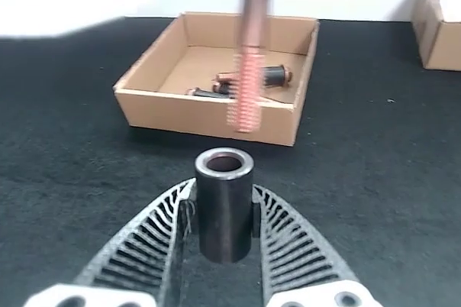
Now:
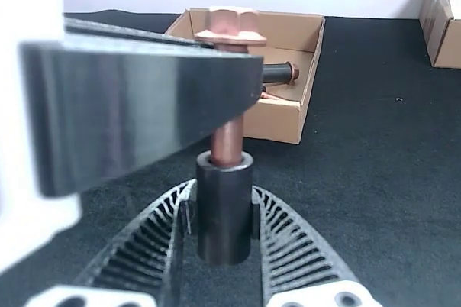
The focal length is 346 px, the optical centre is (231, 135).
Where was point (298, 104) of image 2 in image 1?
[292, 106]
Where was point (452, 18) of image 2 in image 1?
[442, 21]
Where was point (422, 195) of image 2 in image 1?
[413, 195]
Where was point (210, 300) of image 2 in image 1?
[203, 302]
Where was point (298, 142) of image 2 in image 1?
[291, 144]
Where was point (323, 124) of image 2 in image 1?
[317, 126]
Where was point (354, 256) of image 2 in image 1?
[346, 257]
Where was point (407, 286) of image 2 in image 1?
[399, 286]
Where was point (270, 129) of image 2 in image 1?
[263, 131]
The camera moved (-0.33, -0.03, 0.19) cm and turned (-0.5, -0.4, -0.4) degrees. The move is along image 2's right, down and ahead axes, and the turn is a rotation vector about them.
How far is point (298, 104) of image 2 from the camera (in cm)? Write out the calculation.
Same point in image 1: (292, 106)
Lens distortion: small
With the camera's turn undone = (292, 106) rotated by (0.5, 0.4, 0.4) degrees = (295, 103)
Shift in x = 295 − 298 = -3 px, too small to triangulate
Depth ≈ 25.4 cm
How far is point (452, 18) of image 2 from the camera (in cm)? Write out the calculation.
Same point in image 1: (442, 21)
Lens distortion: small
With the camera's turn undone = (442, 21) rotated by (0.5, 0.4, 0.4) degrees = (447, 19)
Shift in x = 447 − 452 = -5 px, too small to triangulate
Depth ≈ 30.1 cm
